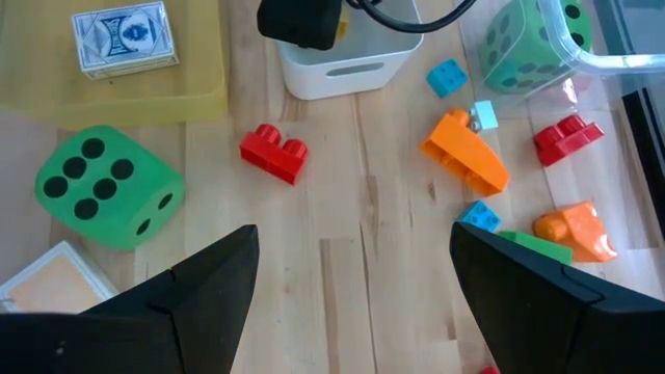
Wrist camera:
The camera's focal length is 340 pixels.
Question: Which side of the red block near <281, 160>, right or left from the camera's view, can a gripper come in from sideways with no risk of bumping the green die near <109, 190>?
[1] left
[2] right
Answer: [2] right

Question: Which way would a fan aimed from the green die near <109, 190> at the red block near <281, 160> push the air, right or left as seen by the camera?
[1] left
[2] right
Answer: [2] right

